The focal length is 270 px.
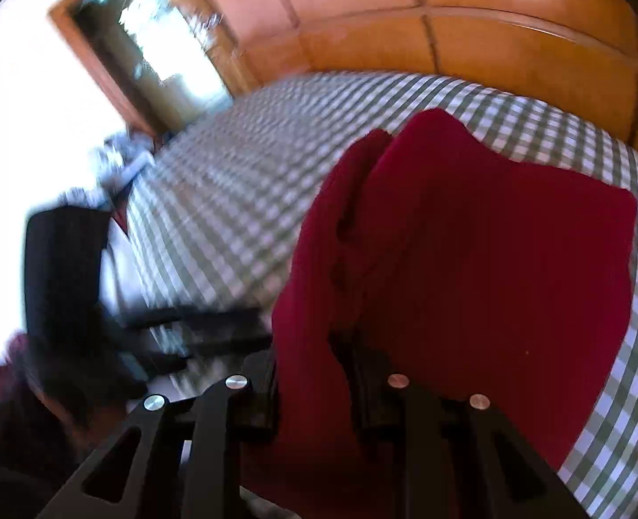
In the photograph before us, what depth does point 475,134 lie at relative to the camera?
0.246 m

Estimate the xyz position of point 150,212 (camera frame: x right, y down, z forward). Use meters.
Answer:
(-0.283, -0.080, 0.392)

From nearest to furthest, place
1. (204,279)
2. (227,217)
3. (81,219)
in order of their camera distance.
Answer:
(81,219) < (204,279) < (227,217)

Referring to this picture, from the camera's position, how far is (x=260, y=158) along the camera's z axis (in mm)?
355

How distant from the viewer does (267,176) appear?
1.047 feet

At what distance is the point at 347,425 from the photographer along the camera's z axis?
7.0 centimetres

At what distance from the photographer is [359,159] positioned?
134 mm

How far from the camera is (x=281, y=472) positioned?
6.5cm

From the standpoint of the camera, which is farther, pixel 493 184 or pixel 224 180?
pixel 224 180

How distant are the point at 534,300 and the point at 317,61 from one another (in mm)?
793

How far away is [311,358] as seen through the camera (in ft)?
0.264

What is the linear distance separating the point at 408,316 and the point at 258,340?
0.256 feet

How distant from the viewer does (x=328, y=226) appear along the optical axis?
0.111m

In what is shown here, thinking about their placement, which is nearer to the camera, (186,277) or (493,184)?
(493,184)

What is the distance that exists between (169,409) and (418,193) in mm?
146

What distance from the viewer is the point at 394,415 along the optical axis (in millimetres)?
65

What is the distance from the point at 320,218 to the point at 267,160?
0.266 m

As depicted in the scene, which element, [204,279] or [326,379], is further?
[204,279]

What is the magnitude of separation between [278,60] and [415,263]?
0.926 meters

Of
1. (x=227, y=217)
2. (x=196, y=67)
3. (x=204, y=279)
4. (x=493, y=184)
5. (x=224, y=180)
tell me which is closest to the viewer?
(x=493, y=184)

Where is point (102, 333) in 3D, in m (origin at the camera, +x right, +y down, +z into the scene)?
(-0.115, 0.039, 0.107)

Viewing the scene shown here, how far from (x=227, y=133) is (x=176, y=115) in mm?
2623

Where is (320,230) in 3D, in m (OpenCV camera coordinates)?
(0.000, -0.012, 0.110)
